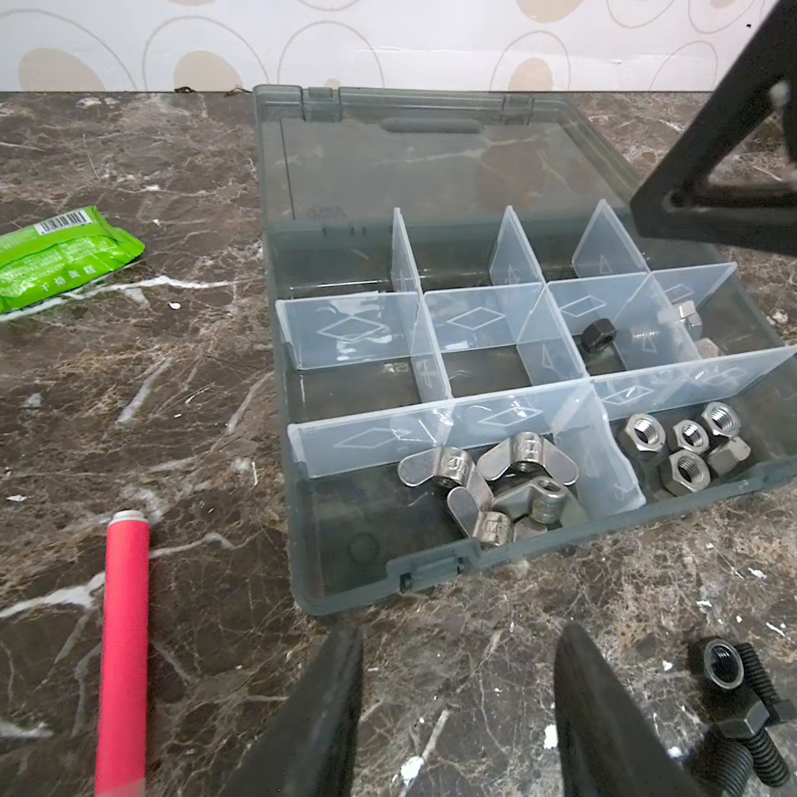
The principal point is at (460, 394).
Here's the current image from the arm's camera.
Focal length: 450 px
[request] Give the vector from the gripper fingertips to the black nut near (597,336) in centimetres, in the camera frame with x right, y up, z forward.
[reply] (9.2, 8.8, 20.3)
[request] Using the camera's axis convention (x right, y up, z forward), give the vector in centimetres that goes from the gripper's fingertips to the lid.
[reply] (-8.0, 24.1, 28.4)
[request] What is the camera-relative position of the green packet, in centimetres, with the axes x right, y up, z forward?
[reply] (-23.9, 6.9, 24.9)
